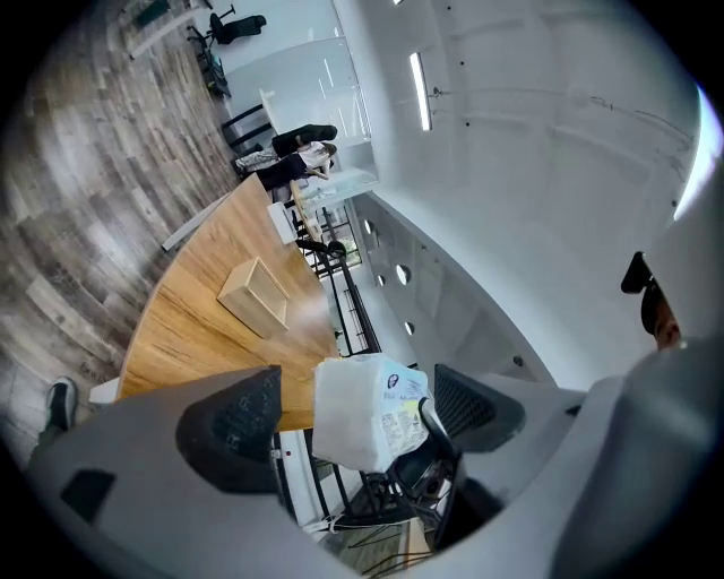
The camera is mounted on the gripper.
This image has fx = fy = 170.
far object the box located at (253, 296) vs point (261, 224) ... point (261, 224)
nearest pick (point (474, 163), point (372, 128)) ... point (474, 163)
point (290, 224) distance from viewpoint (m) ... 0.83
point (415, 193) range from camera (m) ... 3.11
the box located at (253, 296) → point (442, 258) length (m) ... 2.07
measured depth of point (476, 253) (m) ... 1.73
